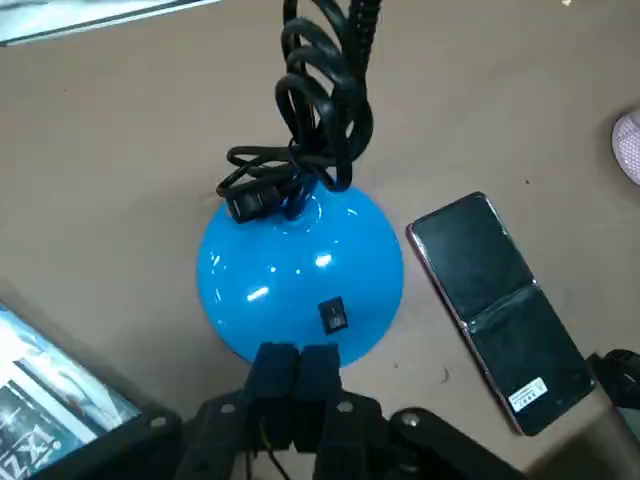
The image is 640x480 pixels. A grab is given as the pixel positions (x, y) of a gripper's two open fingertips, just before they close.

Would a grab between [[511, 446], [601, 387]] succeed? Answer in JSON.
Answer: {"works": false, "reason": "slips"}

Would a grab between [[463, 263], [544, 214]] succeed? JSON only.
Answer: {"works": false, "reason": "finger_hits_object"}

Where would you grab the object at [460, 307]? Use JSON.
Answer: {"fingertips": [[452, 336], [539, 279]]}

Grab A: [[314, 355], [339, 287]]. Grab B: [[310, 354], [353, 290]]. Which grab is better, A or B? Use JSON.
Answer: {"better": "B", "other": "blocked"}

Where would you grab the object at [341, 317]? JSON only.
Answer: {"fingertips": [[306, 332], [346, 303]]}

